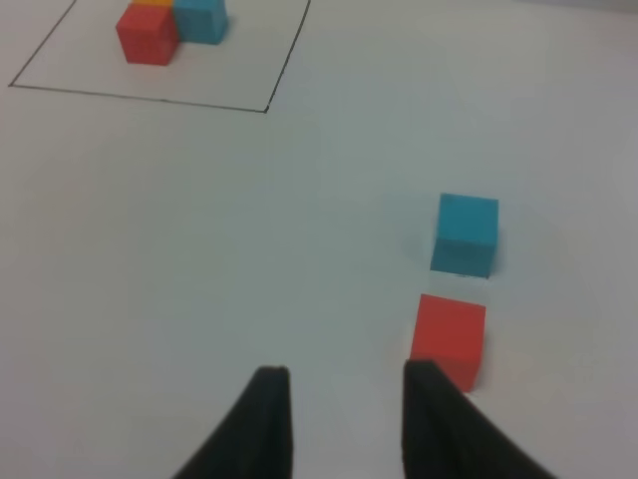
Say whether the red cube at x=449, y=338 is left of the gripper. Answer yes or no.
No.

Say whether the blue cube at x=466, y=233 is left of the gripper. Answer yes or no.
No.

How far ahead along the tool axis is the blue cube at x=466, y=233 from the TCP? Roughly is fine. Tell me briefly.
28 cm more.

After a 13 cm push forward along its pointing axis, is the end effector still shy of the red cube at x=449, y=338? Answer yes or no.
Yes.

